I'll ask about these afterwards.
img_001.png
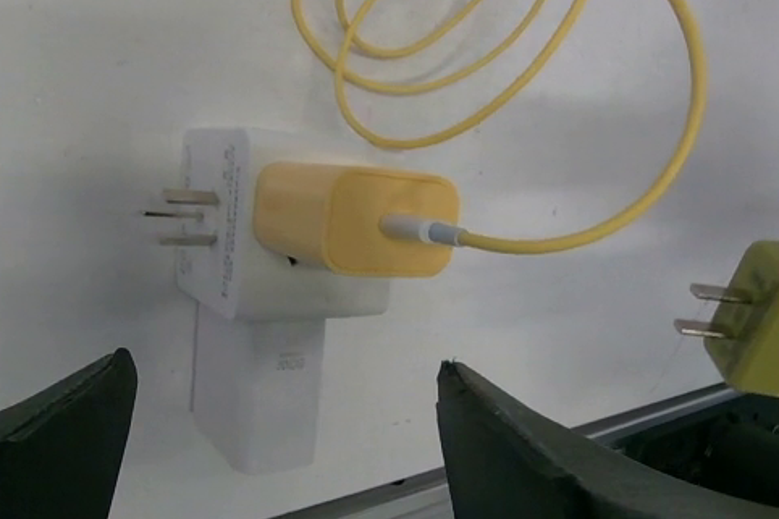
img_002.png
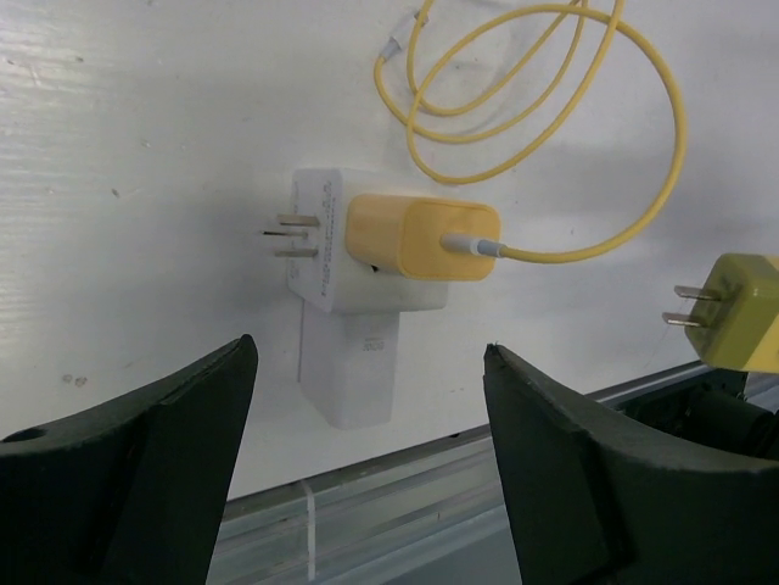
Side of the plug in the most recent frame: right.
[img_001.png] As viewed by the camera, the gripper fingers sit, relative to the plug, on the left.
